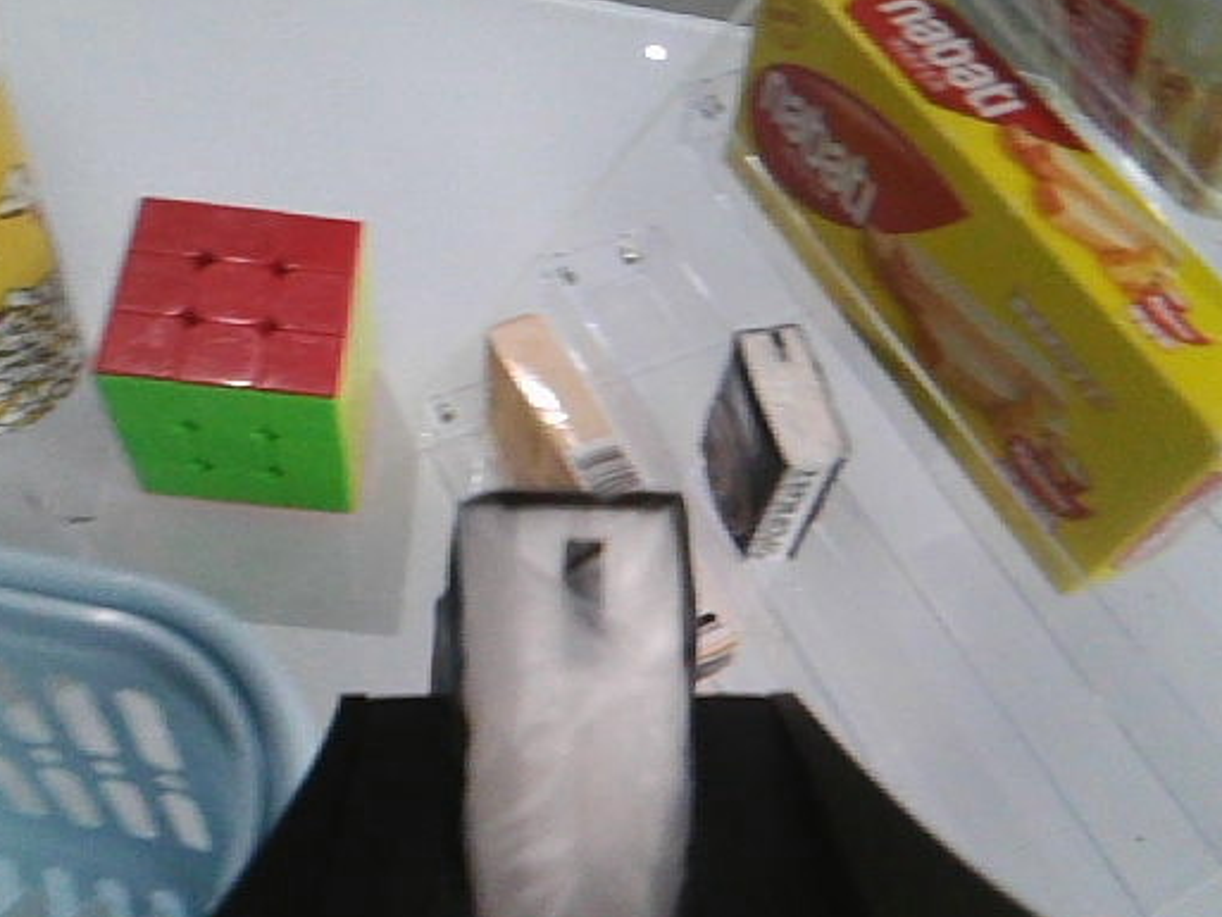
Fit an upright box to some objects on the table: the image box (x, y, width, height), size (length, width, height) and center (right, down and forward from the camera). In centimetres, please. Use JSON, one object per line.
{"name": "rubik's cube", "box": [95, 198, 277, 312], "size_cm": [9.2, 8.6, 9.2], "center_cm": [-14.4, -3.6, 47.4]}

